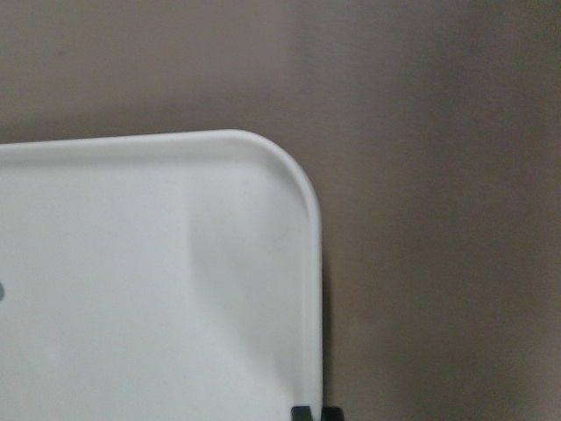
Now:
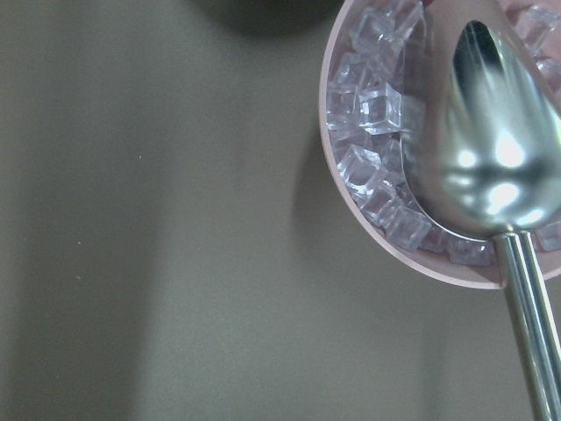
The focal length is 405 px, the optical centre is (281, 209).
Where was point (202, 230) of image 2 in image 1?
out of view
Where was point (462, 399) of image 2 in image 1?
out of view
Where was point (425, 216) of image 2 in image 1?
out of view
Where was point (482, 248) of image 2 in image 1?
out of view
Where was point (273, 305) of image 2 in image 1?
out of view
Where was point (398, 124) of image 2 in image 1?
out of view
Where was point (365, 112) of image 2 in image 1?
out of view
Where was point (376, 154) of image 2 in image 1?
out of view
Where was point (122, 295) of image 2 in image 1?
out of view
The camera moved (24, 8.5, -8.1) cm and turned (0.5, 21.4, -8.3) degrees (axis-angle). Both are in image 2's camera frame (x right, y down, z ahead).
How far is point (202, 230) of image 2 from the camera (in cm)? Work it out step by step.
In image 1: out of view, so can't triangulate
Estimated depth: about 30.4 cm
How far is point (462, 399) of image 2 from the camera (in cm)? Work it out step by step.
In image 1: out of view, so can't triangulate
Estimated depth: about 33.4 cm
